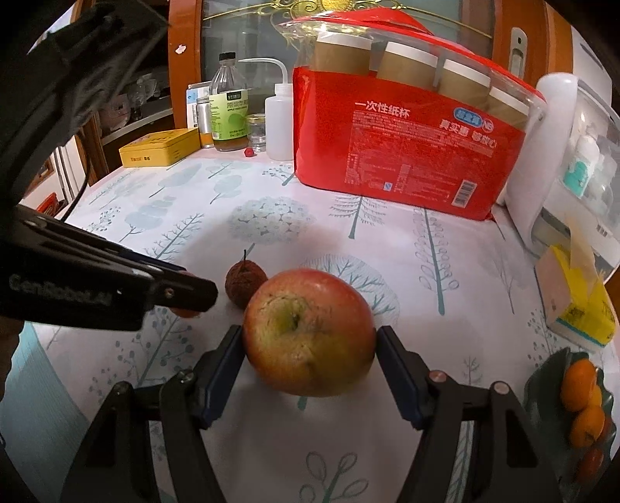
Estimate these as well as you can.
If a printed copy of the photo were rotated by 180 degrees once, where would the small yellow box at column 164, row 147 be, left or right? right
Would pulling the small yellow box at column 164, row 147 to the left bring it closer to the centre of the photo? no
